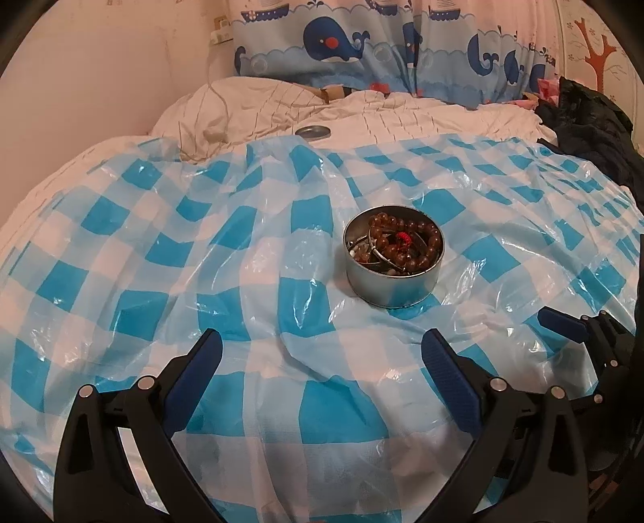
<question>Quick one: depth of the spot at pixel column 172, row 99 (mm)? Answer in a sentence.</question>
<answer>The camera is separated from the spot at pixel column 172, row 99 by 728mm.</answer>
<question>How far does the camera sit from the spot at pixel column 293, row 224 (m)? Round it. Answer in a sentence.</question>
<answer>The spot at pixel column 293, row 224 has a depth from the camera of 0.27m.</answer>
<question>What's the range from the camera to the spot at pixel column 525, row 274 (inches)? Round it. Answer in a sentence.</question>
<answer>Looking through the camera, the spot at pixel column 525, row 274 is about 8in away.</answer>
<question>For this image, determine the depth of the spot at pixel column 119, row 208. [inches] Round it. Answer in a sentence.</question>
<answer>The distance between the lens and the spot at pixel column 119, row 208 is 10in.</answer>
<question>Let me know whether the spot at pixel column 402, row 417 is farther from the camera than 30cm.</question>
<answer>No.</answer>
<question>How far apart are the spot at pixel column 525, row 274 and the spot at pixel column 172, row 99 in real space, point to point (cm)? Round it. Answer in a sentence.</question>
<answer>The actual distance between the spot at pixel column 525, row 274 and the spot at pixel column 172, row 99 is close to 120cm.</answer>
